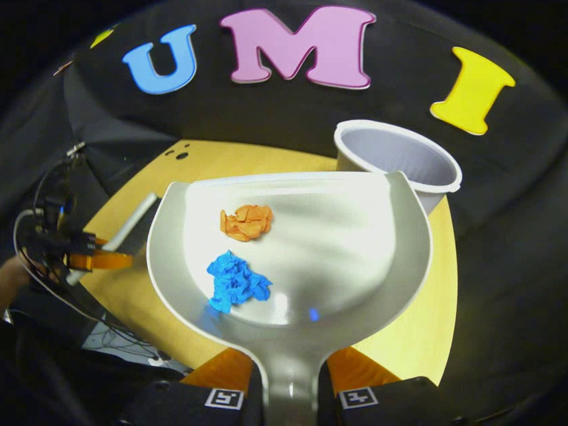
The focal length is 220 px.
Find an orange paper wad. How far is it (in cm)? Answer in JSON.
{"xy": [246, 222], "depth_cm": 17.5}
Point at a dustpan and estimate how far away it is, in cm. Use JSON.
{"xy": [328, 263], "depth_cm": 16.5}
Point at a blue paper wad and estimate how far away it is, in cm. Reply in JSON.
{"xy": [236, 282], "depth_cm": 15.7}
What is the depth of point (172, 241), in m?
0.157
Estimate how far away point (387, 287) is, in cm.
14.1
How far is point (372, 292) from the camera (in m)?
0.147
